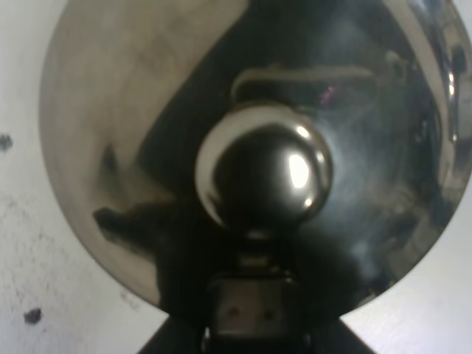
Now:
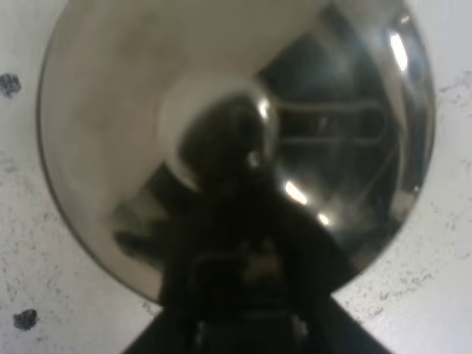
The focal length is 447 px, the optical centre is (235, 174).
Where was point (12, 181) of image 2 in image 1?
[12, 212]
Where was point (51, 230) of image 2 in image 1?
[46, 246]
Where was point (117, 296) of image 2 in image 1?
[100, 291]
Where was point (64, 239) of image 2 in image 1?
[56, 252]
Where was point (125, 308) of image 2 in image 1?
[106, 299]
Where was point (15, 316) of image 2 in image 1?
[24, 315]
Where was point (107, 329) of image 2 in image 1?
[95, 316]
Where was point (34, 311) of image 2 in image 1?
[38, 309]
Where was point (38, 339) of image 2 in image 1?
[44, 330]
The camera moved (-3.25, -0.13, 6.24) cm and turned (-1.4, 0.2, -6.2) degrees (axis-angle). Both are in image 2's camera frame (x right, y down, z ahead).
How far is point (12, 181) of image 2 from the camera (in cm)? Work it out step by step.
Match in image 1: (12, 212)
Lens distortion: small
Without the rotation = (12, 212) rotated by (1.4, -0.2, 6.2) degrees = (8, 177)
Disparity in x = 8 − 12 = -4 px, too small to triangulate
Depth ≈ 18.5 cm
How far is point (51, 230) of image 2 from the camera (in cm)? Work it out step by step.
Match in image 1: (46, 246)
Lens distortion: small
Without the rotation = (46, 246) rotated by (1.4, -0.2, 6.2) degrees = (39, 214)
Disparity in y = 214 − 230 = -16 px
Pixels from centre = 214 − 174 = 40 px
Depth = (focal length × move down − pixels from centre × move ahead) / disparity = (447 × (-0.13) − 40 × 6.24) / (-16) = (-58.11 − 249.6) / (-16) = -307.71 / (-16) = 19.2 cm
